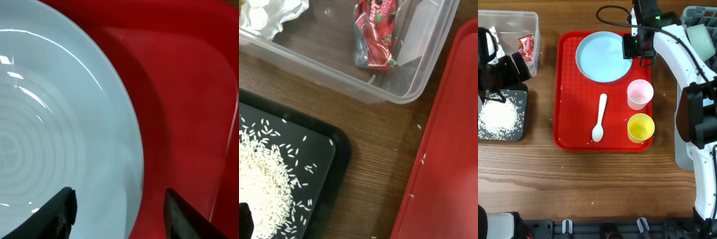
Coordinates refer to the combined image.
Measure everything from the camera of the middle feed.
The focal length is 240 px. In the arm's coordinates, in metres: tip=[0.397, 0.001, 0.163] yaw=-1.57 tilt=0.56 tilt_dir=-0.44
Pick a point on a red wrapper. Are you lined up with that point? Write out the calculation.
Red wrapper: pixel (375, 33)
Spot straight below the gripper: (327, 168)
Error right in the picture ≈ 0.045 m
Error up in the picture ≈ 0.144 m
Picture right, in the arm's axes = (cos(yaw), sin(yaw)) = (cos(-1.57), sin(-1.57)) = (0.001, -1.000)
Picture up, in the arm's axes = (-sin(yaw), cos(yaw)) = (1.000, 0.001)
Move = error right × picture right + error up × picture up = 0.045 × (0.001, -1.000) + 0.144 × (1.000, 0.001) = (0.144, -0.045) m
Goal = tip + move = (0.397, 0.001) + (0.144, -0.045) = (0.541, -0.044) m
Distance to move = √(0.144² + (-0.045)²) = 0.151 m
Lined up (within 0.02 m)? 0.151 ≥ 0.02, so no
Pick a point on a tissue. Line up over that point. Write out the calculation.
Tissue: pixel (270, 11)
Spot straight below the gripper: (327, 168)
Error right in the picture ≈ -0.058 m
Error up in the picture ≈ 0.148 m
Picture right, in the arm's axes = (cos(yaw), sin(yaw)) = (cos(-1.57), sin(-1.57)) = (0.001, -1.000)
Picture up, in the arm's axes = (-sin(yaw), cos(yaw)) = (1.000, 0.001)
Move = error right × picture right + error up × picture up = -0.058 × (0.001, -1.000) + 0.148 × (1.000, 0.001) = (0.148, 0.058) m
Goal = tip + move = (0.397, 0.001) + (0.148, 0.058) = (0.545, 0.059) m
Distance to move = √(0.148² + 0.058²) = 0.159 m
Lined up to begin with (within 0.02 m)? 0.159 ≥ 0.02, so no
